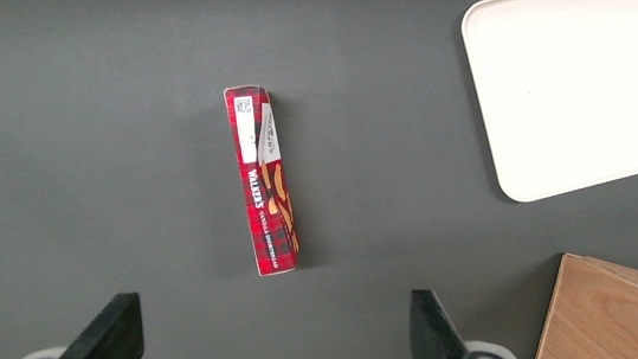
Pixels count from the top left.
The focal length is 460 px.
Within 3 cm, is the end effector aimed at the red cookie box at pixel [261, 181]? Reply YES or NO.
NO.

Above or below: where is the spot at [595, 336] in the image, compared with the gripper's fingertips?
Below.

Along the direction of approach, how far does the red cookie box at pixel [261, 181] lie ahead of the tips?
340 mm.

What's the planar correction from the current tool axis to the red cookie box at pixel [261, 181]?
Left 36 mm / down 42 mm.

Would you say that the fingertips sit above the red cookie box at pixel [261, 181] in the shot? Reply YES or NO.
NO.

